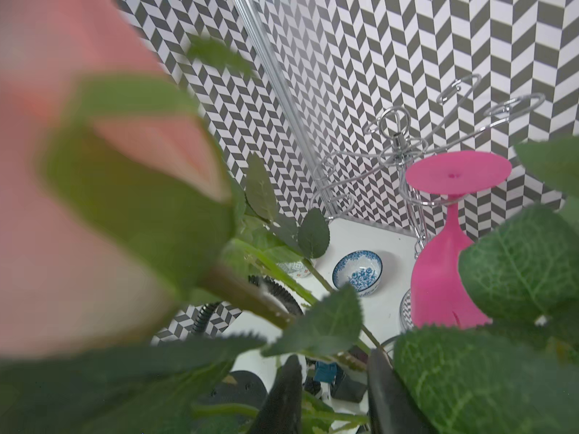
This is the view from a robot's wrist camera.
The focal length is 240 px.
depth from camera for the surface at (289, 192)
Give it in cm.
83.1

Do you think the surface at (419, 186) or the surface at (372, 110) is closer to the camera?
surface at (419, 186)

The surface at (245, 154) and the surface at (364, 25): which of them is farther from the lens?
surface at (245, 154)

